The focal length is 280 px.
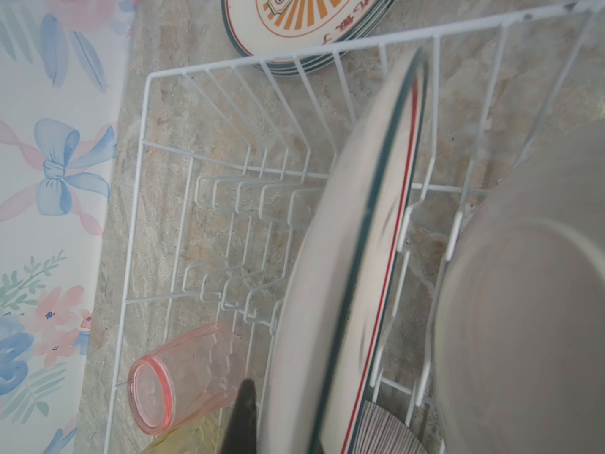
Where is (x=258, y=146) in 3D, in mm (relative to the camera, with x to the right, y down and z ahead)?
(-52, -86, 325)

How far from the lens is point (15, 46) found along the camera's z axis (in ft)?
1.12

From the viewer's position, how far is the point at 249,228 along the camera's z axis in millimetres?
324

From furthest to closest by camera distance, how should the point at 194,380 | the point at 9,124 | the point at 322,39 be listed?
the point at 9,124 > the point at 322,39 > the point at 194,380

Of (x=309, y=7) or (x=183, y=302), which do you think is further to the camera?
(x=183, y=302)

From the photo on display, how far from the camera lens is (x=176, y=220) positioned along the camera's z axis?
383 mm

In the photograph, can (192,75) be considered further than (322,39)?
Yes

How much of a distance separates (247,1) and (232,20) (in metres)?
0.03

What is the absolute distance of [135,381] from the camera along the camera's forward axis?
0.24m

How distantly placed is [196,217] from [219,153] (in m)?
0.09

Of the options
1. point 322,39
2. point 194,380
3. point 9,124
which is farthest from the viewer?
point 9,124

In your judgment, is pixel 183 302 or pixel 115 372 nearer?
pixel 115 372

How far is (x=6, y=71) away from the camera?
33.7cm

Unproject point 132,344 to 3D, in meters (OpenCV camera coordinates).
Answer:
(-0.277, 0.178, 0.424)

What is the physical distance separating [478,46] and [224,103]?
10.02 inches

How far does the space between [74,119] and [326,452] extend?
0.56m

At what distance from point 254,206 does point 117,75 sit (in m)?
0.37

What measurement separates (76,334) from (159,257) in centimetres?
28.3

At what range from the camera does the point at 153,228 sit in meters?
0.40

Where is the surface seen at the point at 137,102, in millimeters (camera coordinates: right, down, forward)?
(-266, -186, 426)

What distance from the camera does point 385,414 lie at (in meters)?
0.23

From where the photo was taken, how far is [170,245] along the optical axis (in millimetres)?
387

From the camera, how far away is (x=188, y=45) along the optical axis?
37.9cm
